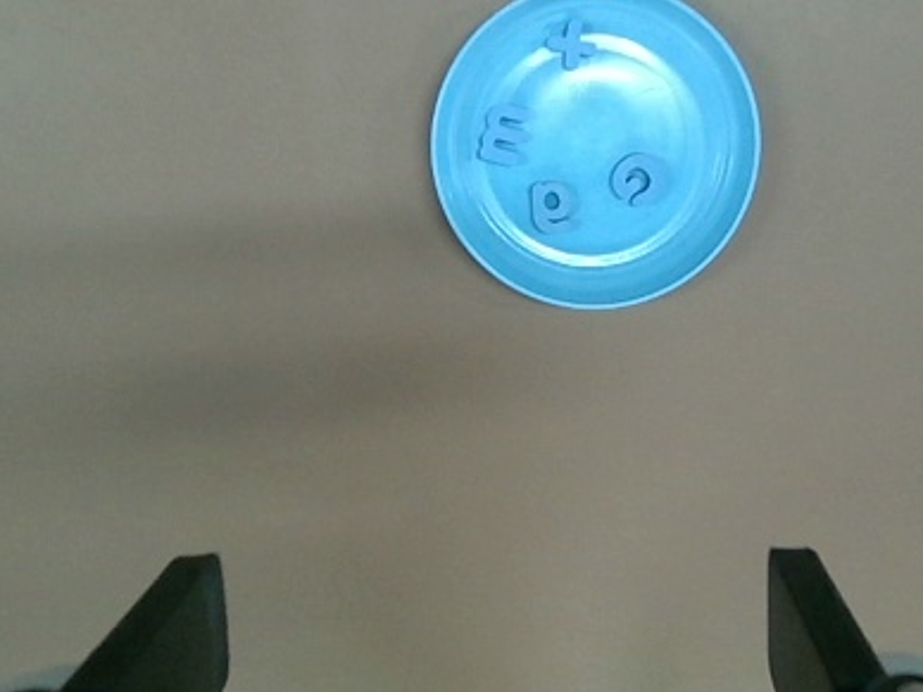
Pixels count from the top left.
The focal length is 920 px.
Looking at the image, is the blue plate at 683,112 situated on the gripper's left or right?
Right.
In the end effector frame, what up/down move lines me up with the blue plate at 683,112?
Up: 85 millimeters.
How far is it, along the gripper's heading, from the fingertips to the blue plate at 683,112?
414 millimeters.
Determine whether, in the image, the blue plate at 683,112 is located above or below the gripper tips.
Above.
